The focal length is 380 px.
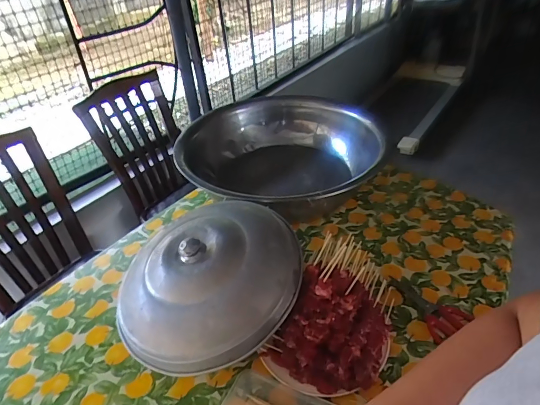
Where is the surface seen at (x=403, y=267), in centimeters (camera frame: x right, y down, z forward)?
(31.5, 15.4, 88.7)

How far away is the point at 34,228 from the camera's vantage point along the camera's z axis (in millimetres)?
1310

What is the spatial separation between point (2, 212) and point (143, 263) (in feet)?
2.662

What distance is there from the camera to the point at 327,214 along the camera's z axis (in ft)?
3.426

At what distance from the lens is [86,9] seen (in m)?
1.408

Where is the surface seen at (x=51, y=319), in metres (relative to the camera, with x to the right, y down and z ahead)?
(-0.478, 0.256, 0.827)

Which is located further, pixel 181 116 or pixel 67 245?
pixel 181 116

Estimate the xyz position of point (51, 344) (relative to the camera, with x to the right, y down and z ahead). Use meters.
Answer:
(-0.447, 0.291, 0.771)

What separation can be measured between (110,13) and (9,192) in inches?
30.62

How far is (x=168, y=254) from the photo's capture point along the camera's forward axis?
2.339 feet

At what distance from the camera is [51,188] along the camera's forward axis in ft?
4.329

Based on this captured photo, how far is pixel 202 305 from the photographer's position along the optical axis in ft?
2.012

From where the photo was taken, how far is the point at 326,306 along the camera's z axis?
2.117ft

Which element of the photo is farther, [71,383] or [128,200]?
[128,200]

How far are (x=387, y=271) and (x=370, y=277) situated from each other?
0.048 meters

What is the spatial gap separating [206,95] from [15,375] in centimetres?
153.2

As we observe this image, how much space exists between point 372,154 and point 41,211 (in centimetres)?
114.1

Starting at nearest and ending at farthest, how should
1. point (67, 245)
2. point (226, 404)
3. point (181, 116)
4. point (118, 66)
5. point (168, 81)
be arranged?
point (226, 404)
point (67, 245)
point (118, 66)
point (168, 81)
point (181, 116)

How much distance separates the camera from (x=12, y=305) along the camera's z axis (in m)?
1.247

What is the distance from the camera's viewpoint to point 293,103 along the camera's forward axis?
4.586 ft

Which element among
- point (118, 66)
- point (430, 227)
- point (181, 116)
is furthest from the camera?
point (181, 116)

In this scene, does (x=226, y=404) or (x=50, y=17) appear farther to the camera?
(x=50, y=17)

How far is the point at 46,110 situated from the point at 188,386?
126.2 cm
